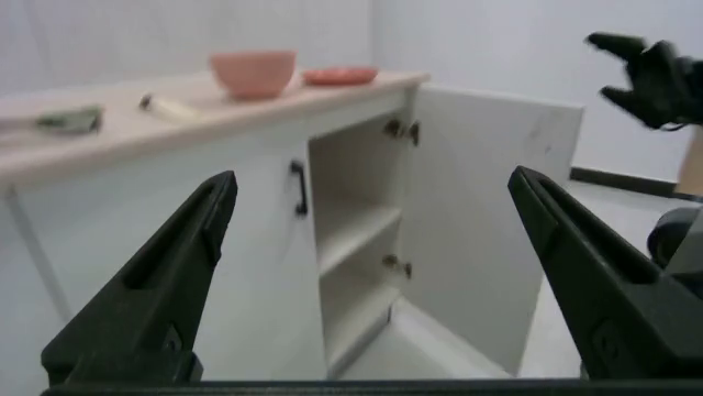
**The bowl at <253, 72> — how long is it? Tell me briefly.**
It comes to about 0.128 m.

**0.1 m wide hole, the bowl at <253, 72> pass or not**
yes

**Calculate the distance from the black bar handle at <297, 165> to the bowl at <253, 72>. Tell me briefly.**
I get 0.168 m.

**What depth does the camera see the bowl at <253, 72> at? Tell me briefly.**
Approximately 0.569 m.

